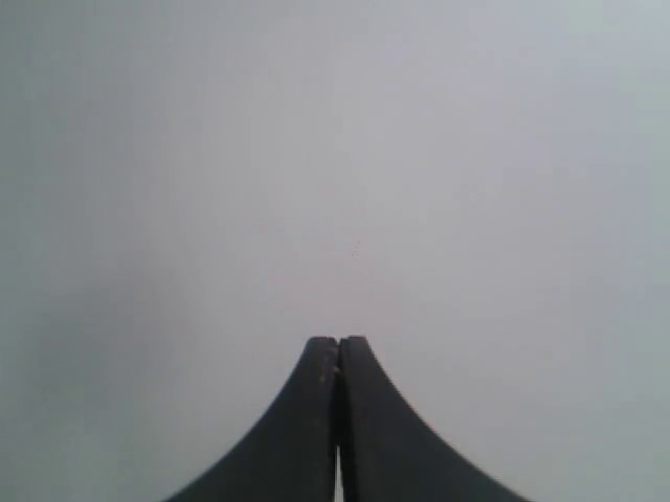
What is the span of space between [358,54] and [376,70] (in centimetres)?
2.8

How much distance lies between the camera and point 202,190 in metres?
0.634

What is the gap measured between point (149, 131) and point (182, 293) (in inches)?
8.07

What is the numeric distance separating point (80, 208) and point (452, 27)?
50.2 cm

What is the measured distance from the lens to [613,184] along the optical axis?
57.3cm

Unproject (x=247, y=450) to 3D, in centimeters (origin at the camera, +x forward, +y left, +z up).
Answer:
(7.6, 1.2, -3.2)

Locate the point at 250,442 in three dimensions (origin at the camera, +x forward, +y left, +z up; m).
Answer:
(0.078, 0.012, -0.032)

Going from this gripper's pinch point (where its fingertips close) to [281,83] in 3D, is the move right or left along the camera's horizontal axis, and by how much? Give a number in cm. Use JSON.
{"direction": "left", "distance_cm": 6.4}

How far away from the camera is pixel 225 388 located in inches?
24.85

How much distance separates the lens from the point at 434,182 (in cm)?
59.8

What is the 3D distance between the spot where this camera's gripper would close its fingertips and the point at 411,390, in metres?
0.514

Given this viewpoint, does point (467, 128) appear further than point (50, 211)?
No

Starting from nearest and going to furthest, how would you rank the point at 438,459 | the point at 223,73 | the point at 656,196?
the point at 438,459, the point at 656,196, the point at 223,73

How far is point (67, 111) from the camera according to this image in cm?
65.4

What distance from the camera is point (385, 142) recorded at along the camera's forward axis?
606 mm

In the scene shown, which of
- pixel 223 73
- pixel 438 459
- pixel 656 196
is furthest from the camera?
pixel 223 73

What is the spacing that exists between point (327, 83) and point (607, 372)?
45.7cm

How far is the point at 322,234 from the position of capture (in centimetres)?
61.5

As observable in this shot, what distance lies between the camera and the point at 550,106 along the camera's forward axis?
0.581m

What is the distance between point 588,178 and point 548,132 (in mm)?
68

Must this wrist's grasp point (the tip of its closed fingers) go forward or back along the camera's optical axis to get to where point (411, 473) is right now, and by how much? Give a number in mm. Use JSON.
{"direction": "back", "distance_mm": 54}

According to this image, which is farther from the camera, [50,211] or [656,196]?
[50,211]

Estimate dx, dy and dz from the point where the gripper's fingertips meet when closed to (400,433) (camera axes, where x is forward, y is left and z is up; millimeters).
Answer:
(-43, -8, 3)

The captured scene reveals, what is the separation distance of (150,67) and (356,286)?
1.211 feet

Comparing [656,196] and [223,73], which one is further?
[223,73]

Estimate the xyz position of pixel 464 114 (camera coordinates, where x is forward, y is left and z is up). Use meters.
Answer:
(0.594, -0.150, 0.133)

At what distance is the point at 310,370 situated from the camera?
0.322ft
